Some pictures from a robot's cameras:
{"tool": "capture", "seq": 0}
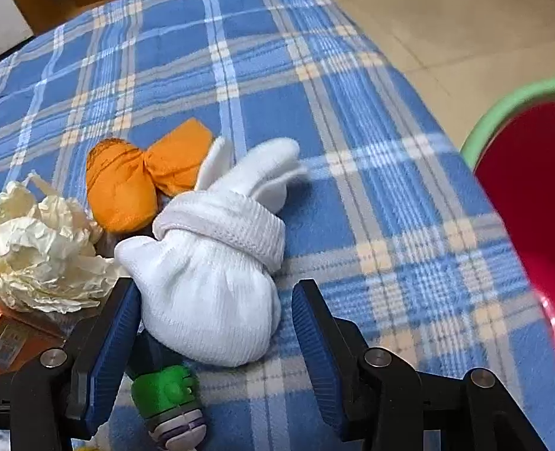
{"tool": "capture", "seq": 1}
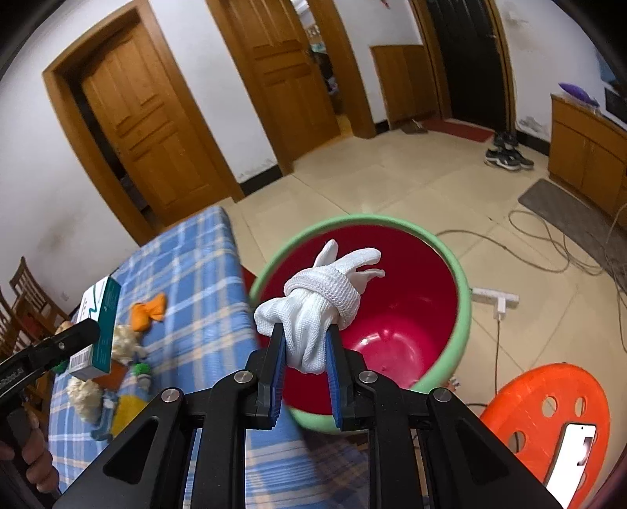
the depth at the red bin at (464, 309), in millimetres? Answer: 163
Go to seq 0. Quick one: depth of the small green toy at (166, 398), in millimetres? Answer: 104
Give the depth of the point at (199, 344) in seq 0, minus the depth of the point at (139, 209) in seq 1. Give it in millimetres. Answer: -1929
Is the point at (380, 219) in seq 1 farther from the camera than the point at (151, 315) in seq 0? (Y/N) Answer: Y
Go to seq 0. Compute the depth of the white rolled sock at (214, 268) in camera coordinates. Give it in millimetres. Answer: 111
